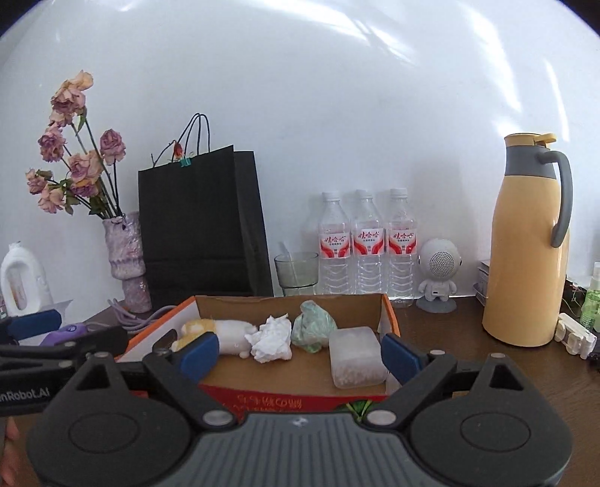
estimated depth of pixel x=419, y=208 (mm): 507
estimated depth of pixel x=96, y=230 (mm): 688
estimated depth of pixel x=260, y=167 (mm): 548
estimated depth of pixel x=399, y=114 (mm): 462
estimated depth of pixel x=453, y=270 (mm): 459
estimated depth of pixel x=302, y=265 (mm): 536
